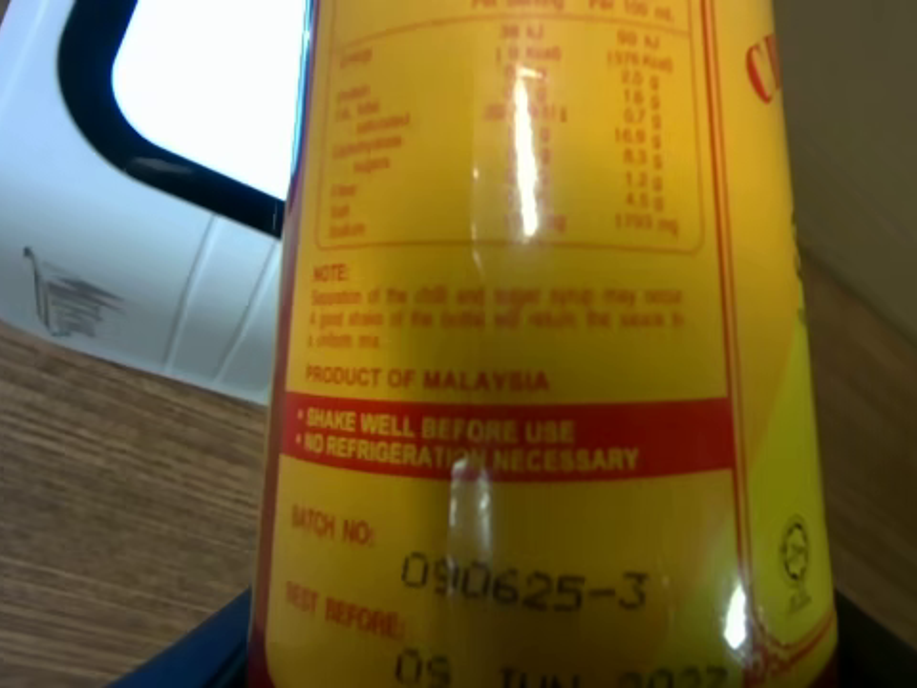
What three-part shift, in the hand's frame, reaches the bottle @ (543, 518)?
Answer:
To get to the bottle @ (543, 518): 0.0 cm to the left, 3.5 cm up and 3.0 cm back.
